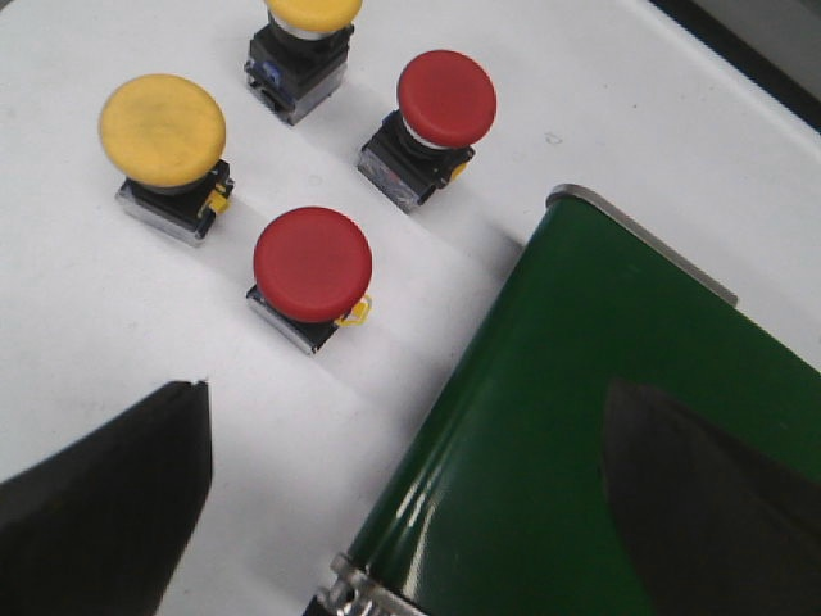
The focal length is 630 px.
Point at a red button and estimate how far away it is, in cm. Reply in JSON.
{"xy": [312, 253], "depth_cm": 20.1}
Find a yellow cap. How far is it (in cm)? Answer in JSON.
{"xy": [160, 122], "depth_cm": 20.0}
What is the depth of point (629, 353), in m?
0.228
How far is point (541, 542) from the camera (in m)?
0.204
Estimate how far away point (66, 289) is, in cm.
24.9
